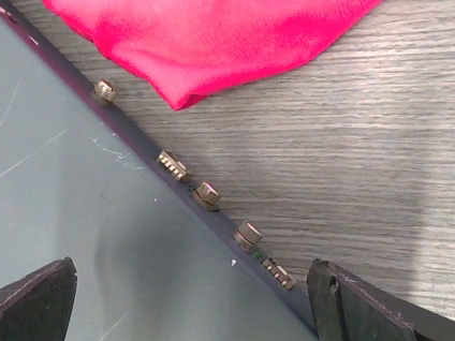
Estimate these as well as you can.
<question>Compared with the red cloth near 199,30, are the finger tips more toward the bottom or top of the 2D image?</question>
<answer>bottom</answer>
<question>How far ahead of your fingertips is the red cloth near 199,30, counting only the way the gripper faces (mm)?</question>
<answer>91 millimetres</answer>
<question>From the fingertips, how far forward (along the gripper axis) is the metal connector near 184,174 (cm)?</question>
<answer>4.2 centimetres</answer>
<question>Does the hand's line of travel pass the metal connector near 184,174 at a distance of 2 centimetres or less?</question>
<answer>yep</answer>
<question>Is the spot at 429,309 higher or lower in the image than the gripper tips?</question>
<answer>lower</answer>
